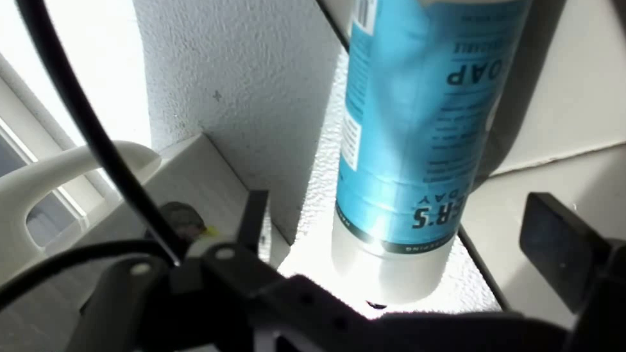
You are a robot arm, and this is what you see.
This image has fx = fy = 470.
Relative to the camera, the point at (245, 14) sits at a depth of 248 mm.
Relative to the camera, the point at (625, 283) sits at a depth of 99 mm.
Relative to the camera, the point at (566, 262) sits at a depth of 135 mm.
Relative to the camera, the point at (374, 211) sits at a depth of 204 mm.
